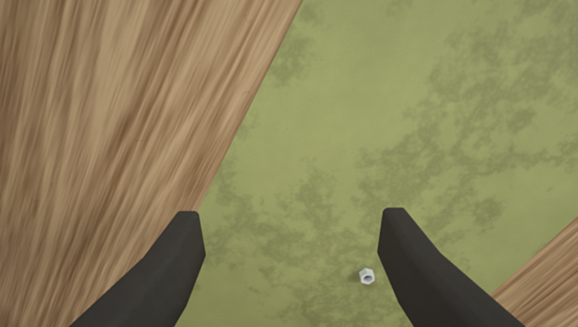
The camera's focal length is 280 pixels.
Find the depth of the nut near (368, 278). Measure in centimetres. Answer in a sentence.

I'd say 20.8 cm.

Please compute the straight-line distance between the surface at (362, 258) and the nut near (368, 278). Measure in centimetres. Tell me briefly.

Close to 1.8 cm.

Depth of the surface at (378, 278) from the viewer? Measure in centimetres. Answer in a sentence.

I'd estimate 21.1 cm.

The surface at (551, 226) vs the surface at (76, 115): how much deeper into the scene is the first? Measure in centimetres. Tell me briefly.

Approximately 4.4 cm.

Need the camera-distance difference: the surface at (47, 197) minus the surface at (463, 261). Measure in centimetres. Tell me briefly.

Estimated -3.4 cm.

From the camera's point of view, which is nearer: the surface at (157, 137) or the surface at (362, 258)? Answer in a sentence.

I'd say the surface at (157, 137).

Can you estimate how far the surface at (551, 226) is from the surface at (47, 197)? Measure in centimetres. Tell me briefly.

approx 33.3 cm

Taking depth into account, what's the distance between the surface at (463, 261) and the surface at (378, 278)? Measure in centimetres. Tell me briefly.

roughly 6.3 cm

